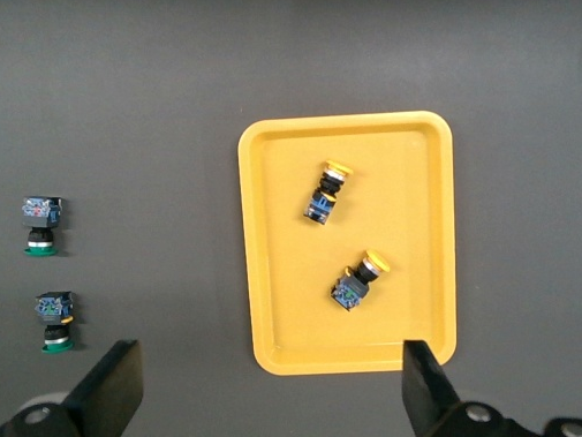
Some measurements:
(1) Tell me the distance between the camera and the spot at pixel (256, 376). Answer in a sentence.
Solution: I'd say 63.1 cm.
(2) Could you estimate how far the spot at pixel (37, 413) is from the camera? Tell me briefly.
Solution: Close to 10.8 cm.
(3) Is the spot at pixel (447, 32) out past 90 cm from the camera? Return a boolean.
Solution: false
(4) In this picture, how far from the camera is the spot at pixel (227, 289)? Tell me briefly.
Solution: Estimated at 61.4 cm.
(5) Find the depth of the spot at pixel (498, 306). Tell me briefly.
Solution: Depth: 60.0 cm.
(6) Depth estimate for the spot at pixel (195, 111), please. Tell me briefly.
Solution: Looks like 57.8 cm.
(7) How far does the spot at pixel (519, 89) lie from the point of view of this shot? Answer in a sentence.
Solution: The depth is 55.5 cm.
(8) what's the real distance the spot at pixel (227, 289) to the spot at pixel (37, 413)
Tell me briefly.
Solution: Around 51.0 cm, point to point.
